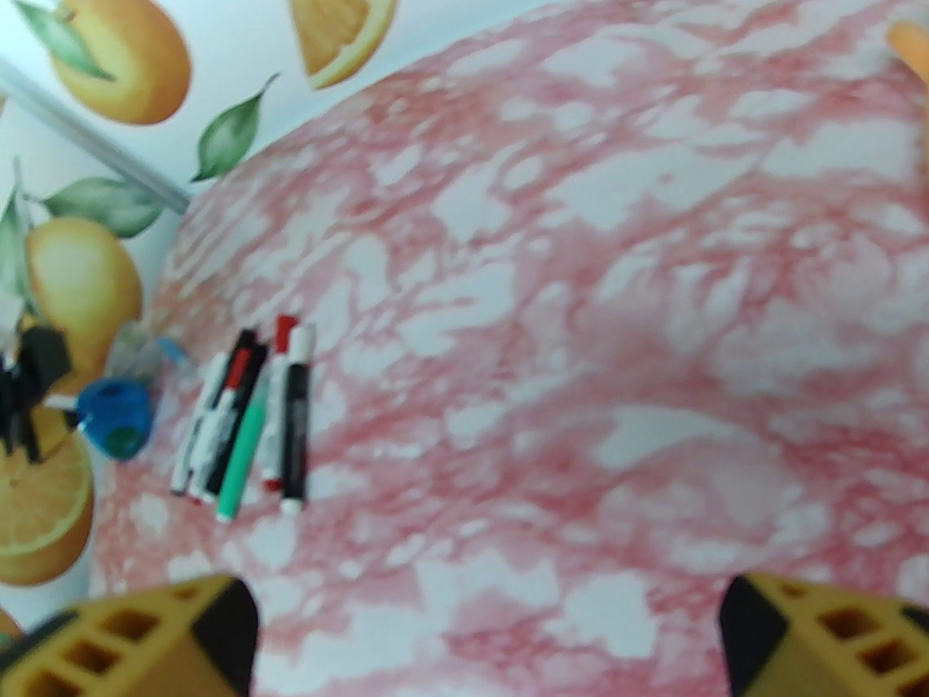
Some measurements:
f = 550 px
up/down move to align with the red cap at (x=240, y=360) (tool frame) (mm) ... down by 119
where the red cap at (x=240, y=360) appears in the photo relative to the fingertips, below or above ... above
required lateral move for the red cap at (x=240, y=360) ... left
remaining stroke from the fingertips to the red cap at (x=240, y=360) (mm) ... 324
